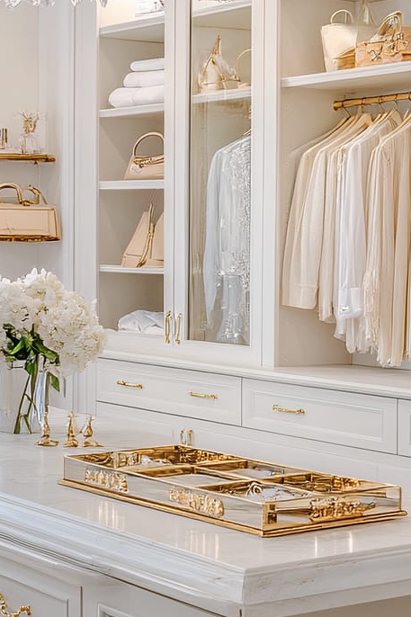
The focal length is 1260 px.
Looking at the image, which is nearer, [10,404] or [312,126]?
[10,404]

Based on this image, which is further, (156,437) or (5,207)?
(5,207)

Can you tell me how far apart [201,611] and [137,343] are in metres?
3.29

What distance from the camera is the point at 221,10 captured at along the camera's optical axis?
4.79 metres

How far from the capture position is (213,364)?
474 cm

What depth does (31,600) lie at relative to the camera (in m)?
2.35

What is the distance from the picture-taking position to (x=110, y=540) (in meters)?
2.08

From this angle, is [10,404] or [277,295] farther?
[277,295]

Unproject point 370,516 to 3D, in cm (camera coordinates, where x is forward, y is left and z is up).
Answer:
(215, -28, -35)

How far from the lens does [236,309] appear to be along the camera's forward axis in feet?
15.6

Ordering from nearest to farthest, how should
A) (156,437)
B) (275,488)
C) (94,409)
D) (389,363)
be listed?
(275,488), (156,437), (389,363), (94,409)

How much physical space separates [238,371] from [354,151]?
0.88m

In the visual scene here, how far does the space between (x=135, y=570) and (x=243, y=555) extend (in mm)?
212

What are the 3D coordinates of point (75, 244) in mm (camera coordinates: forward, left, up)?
(5484, 566, 281)

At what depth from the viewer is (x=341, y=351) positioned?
15.8 ft

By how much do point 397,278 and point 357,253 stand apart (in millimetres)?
168

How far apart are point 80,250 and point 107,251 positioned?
0.14 m

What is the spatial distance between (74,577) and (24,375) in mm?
1029

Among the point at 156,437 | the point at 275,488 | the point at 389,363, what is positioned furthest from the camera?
the point at 389,363

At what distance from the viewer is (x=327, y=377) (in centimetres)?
426

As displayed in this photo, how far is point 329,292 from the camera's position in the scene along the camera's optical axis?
176 inches

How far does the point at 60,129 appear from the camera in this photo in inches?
217

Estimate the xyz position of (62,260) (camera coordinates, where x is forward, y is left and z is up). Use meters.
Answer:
(5.57, 0.64, 0.21)
